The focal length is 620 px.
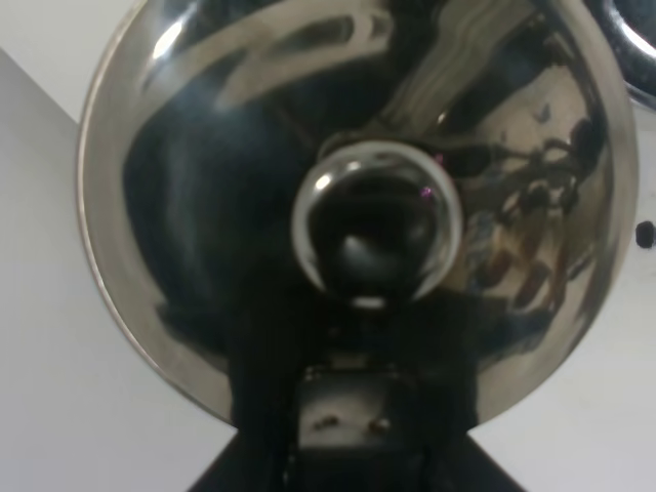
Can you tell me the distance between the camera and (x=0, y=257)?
32.0 cm

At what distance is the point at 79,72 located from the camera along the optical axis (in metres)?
0.35

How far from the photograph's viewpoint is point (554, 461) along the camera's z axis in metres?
0.35

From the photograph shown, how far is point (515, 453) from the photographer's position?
1.197 feet

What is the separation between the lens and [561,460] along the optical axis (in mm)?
347

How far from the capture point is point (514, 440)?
35.8 cm

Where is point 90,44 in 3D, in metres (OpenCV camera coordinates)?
(-0.130, -0.109, 0.335)

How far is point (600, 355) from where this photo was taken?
284mm

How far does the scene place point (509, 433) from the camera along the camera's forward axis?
0.36 metres

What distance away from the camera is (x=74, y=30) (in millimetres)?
336
